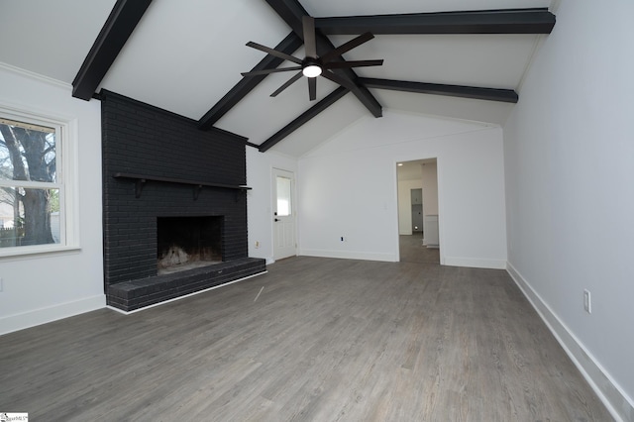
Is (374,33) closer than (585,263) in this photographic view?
No

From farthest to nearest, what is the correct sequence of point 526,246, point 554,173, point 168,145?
point 168,145 > point 526,246 > point 554,173

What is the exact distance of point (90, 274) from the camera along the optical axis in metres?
2.99

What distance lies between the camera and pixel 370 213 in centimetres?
571

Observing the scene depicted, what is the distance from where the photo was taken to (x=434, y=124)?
504 centimetres

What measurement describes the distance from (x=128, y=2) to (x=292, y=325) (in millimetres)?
3194

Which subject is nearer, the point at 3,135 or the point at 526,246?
the point at 3,135

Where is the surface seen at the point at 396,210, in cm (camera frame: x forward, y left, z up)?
(536, -163, 1)

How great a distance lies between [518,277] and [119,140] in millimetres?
5473

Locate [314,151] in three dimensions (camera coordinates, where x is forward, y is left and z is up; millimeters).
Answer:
(6426, 61, 1471)

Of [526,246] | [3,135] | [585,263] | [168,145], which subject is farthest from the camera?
[168,145]

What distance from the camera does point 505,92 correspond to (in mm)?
3326

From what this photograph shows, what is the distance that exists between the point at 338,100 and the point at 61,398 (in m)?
5.07

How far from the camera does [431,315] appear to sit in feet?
8.70

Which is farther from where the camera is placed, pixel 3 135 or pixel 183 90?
pixel 183 90

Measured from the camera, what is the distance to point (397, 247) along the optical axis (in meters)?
5.40

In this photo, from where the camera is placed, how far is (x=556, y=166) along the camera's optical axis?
2109 mm

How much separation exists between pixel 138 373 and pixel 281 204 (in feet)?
15.4

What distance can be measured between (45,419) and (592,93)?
3552mm

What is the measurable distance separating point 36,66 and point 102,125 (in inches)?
27.6

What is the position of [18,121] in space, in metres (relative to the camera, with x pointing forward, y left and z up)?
(2.60, 2.97, 0.89)

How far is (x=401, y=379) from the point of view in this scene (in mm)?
1645

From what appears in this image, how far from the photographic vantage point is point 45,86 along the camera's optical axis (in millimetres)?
2697
